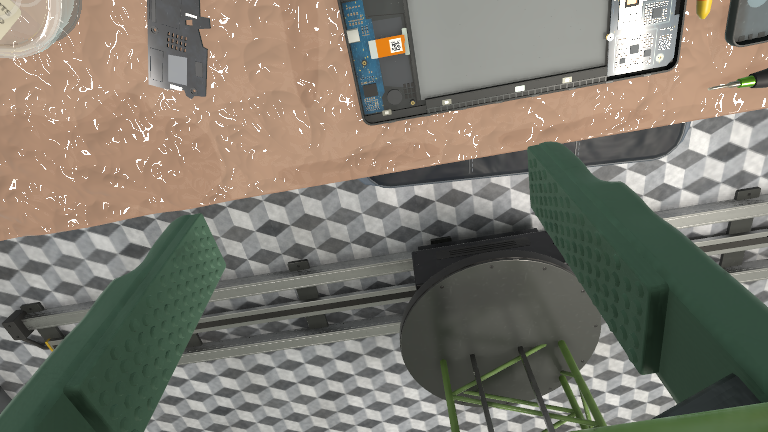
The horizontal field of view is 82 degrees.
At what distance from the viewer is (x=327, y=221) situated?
1.22 meters

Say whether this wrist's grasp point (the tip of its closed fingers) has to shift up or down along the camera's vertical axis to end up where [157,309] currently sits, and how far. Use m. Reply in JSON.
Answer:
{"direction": "down", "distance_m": 0.025}

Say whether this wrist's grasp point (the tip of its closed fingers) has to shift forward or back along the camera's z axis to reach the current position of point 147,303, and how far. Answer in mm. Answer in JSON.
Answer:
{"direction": "back", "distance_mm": 37}

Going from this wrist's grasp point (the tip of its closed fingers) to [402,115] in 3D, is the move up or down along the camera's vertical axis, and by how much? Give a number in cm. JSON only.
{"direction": "up", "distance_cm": 6.7}

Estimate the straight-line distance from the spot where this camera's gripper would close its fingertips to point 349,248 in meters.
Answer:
1.13

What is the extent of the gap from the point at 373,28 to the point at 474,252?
90.4cm

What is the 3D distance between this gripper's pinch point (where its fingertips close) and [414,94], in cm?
17.5

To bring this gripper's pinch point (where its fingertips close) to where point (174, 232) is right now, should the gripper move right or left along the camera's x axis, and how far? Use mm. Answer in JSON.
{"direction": "left", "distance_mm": 58}

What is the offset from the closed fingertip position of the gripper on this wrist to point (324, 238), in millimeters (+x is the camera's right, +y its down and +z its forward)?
(-161, 65, 1104)

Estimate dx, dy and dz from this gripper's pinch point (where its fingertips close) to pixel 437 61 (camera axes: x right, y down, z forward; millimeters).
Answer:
(40, -99, 145)

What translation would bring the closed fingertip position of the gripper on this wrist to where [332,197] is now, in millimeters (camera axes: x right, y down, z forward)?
(-131, -47, 1042)

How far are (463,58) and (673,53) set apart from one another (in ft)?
0.44

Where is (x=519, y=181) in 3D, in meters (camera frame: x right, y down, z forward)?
(0.357, -0.091, 1.175)

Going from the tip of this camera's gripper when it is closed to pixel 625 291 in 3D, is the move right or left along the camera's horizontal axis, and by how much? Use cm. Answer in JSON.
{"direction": "right", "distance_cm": 5.2}

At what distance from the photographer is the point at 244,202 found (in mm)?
1191

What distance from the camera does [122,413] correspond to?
9.5 cm

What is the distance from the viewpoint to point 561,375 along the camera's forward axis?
1160 millimetres

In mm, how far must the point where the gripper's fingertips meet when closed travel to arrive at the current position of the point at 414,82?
176

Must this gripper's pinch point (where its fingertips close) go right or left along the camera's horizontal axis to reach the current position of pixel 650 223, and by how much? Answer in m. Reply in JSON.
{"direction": "right", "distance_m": 0.059}

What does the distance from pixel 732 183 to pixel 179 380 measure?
1.78 m
